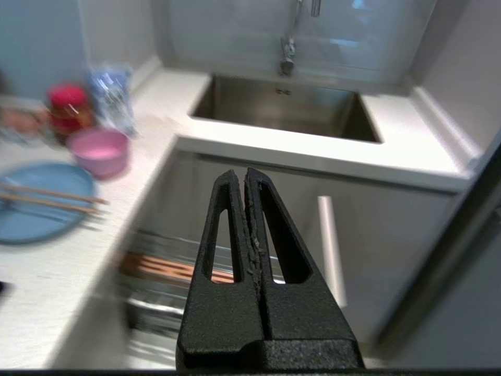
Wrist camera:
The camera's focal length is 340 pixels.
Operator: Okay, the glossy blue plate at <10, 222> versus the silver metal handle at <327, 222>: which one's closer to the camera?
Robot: glossy blue plate
